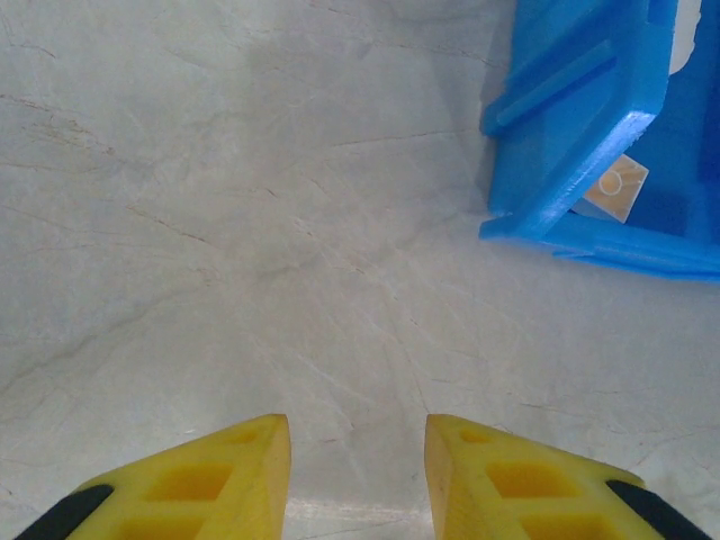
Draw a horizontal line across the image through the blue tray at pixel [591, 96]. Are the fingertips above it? no
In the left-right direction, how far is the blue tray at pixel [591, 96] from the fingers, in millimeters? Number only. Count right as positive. 83
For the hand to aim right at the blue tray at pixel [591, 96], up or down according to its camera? up
